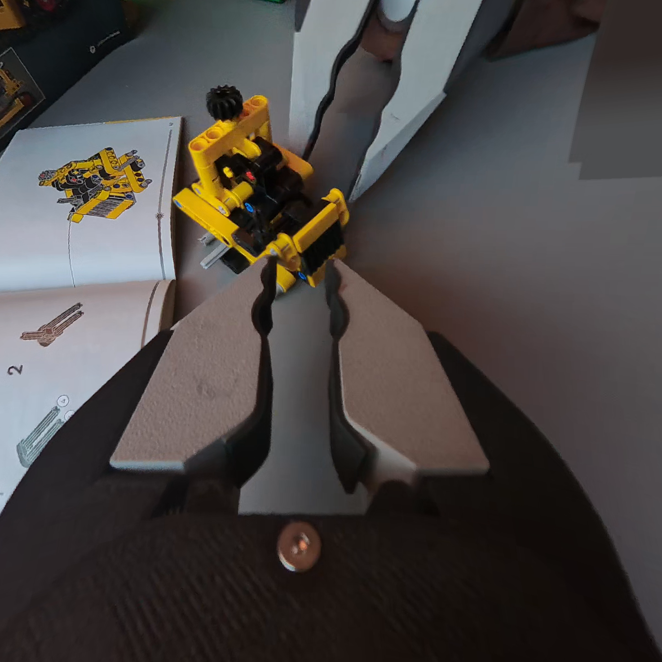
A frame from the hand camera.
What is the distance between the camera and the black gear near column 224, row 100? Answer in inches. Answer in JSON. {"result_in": 4.6}
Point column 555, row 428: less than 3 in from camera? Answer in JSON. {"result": false}
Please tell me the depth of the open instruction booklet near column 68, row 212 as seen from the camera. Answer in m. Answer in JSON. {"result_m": 0.169}
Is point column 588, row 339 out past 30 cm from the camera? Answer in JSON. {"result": false}
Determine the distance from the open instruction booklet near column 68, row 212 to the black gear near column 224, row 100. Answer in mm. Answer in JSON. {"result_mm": 111}
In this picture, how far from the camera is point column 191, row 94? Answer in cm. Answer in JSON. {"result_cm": 21.8}
